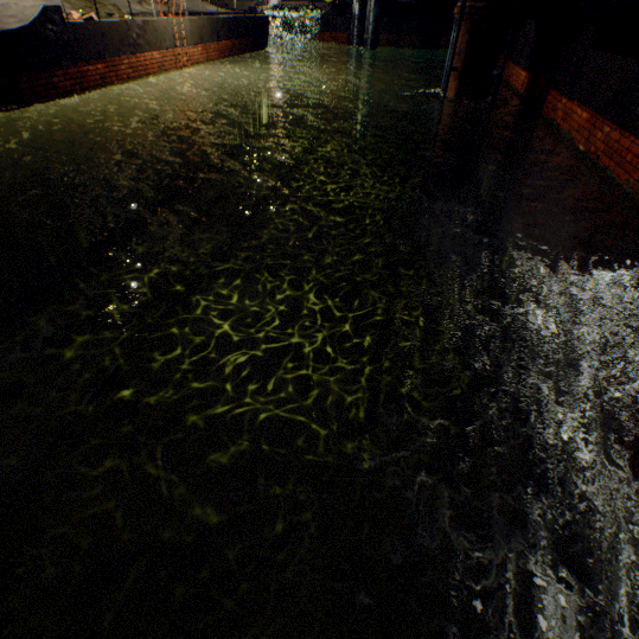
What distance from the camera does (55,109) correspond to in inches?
302

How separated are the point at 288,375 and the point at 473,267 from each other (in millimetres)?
5528

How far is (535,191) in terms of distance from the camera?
7.64m

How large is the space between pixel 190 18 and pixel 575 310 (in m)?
13.5

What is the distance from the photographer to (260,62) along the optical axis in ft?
56.5

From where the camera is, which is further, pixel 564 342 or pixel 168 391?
pixel 168 391

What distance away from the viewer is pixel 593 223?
17.2 feet

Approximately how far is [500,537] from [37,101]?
35.1 feet

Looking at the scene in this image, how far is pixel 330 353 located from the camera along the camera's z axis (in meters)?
8.14

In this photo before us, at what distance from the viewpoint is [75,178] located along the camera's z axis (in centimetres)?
843

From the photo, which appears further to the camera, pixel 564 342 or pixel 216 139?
pixel 216 139

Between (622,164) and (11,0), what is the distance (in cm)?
1210

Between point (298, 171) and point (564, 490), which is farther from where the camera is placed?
point (298, 171)

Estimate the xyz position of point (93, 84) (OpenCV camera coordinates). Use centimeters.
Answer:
(-511, -529, 848)

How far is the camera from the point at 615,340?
4.33 meters

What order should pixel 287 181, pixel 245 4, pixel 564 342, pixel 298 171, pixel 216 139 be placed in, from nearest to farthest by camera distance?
pixel 564 342
pixel 216 139
pixel 287 181
pixel 298 171
pixel 245 4

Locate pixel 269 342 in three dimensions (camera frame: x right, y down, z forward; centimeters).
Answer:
(-111, 50, 839)

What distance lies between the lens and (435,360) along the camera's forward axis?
7536 mm

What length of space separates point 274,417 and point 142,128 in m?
8.82

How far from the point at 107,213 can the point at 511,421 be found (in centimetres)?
1007

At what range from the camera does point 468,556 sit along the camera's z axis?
186 inches

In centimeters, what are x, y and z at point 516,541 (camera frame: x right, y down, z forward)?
(243, 274, 473)

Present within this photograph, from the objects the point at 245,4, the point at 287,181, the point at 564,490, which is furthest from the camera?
the point at 245,4
